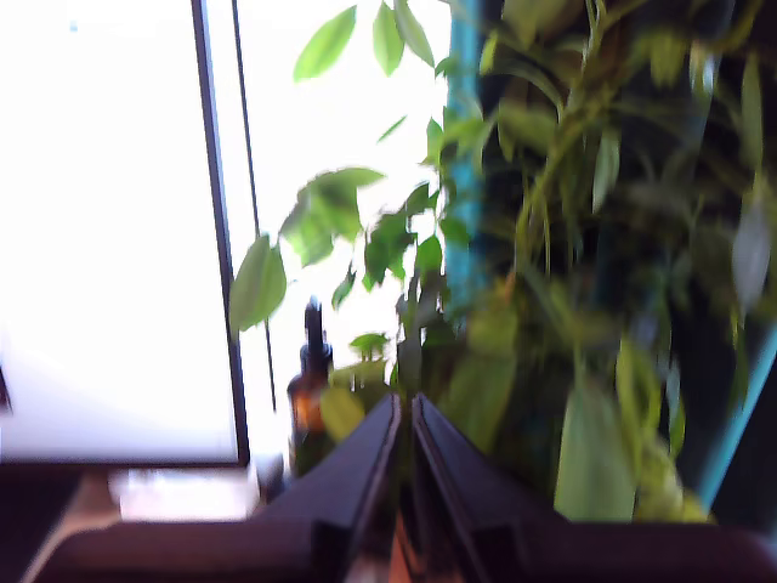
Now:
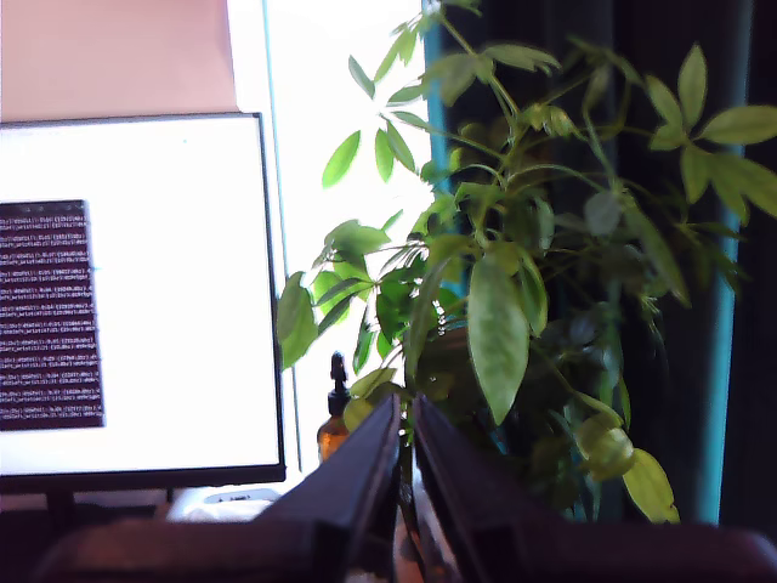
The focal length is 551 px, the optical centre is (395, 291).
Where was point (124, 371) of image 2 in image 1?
[30, 350]
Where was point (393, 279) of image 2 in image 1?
[389, 223]
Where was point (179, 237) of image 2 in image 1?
[85, 178]
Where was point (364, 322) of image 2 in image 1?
[350, 272]
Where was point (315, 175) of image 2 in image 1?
[286, 67]
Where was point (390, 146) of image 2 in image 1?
[398, 28]
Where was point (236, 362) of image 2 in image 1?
[180, 347]
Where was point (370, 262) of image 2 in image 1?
[361, 200]
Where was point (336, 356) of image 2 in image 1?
[313, 307]
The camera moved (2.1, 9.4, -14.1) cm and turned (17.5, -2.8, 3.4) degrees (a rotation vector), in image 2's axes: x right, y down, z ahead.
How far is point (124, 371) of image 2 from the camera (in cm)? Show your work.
Match in image 1: (30, 350)
Lens distortion: small
Without the rotation = (30, 350) rotated by (-17.5, 2.8, -3.4) degrees = (47, 550)
Parallax in y = 550 - 371 = 179 px
Pixels from centre = 550 - 291 = 259 px
Depth = (focal length * move down - pixels from centre * move ahead) / parallax = (551 * 9.4 - 259 * (-14.1)) / 179 = (5179.4 - (-3651.9)) / 179 = 8831.3 / 179 = 49.3 cm
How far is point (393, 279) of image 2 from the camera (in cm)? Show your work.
Match in image 1: (389, 223)
Lens distortion: small
Without the rotation = (389, 223) rotated by (-17.5, 2.8, -3.4) degrees = (417, 392)
Parallax in y = 392 - 279 = 113 px
Pixels from centre = 392 - 291 = 101 px
Depth = (focal length * move down - pixels from centre * move ahead) / parallax = (551 * 9.4 - 101 * (-14.1)) / 113 = (5179.4 - (-1424.1)) / 113 = 6603.5 / 113 = 58.4 cm
